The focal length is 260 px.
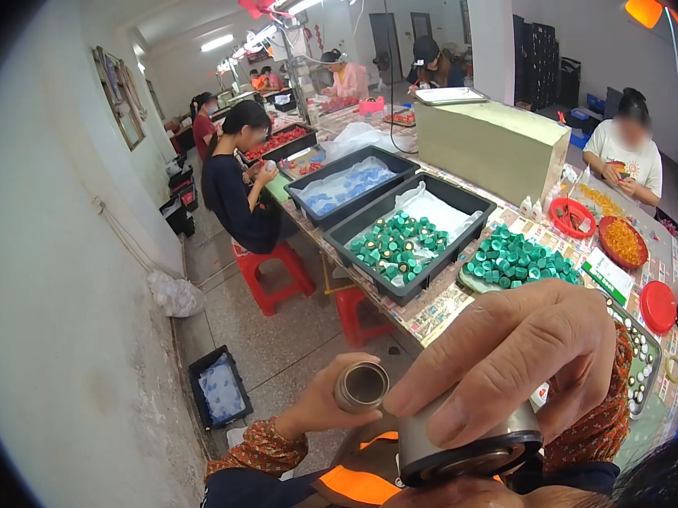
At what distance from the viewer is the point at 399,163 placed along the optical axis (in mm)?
1104

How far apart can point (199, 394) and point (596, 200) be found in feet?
7.575

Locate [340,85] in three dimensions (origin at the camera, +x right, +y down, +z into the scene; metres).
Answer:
(-0.012, -1.858, 2.458)

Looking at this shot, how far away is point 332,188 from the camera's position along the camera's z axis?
108.9 centimetres

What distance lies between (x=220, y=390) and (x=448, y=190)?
5.043ft

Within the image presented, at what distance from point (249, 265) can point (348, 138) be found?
32.90 inches

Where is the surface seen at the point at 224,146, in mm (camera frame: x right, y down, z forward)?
(-522, -477, 1022)

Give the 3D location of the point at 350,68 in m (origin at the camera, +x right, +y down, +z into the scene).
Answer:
(0.085, -2.030, 2.330)

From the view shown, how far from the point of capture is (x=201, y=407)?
118.6 centimetres

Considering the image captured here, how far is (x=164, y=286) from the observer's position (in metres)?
1.525

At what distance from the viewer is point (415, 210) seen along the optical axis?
84.5cm

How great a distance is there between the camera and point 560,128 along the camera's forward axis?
0.596 metres

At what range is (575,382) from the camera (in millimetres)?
75

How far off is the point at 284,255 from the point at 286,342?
0.529m

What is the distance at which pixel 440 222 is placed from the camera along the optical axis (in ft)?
2.587

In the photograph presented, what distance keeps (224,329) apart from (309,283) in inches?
27.63

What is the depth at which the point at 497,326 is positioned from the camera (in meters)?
0.077
